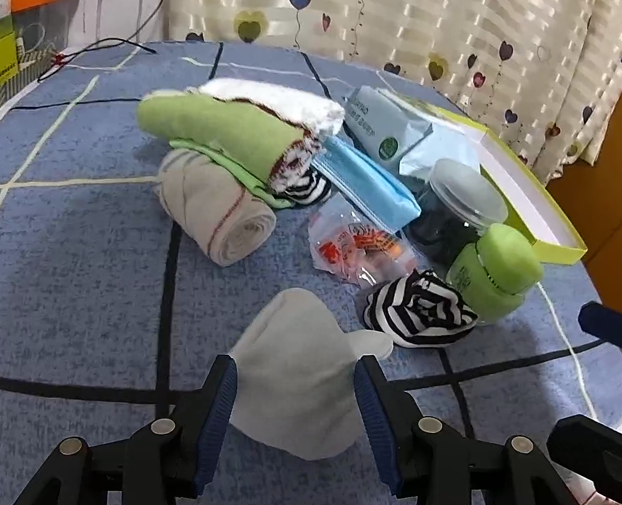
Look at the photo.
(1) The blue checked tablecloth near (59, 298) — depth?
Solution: 13.9 centimeters
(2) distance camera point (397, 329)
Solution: 17.4 centimeters
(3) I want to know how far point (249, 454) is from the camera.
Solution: 12.0 centimeters
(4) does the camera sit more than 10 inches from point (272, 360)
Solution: no
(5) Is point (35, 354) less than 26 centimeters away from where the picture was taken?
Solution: yes
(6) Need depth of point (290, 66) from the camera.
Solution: 48.6 centimeters
